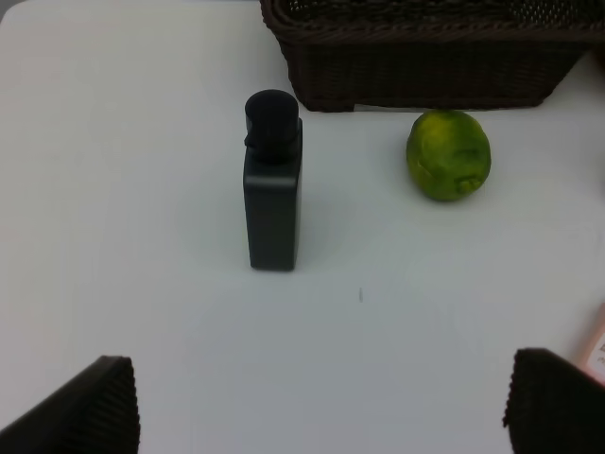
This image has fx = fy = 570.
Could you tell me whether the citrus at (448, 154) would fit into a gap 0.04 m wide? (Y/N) N
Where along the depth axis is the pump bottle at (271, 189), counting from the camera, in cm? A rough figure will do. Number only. 35
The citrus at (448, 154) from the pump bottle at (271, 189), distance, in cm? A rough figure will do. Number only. 17
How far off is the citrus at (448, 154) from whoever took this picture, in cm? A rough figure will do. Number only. 45
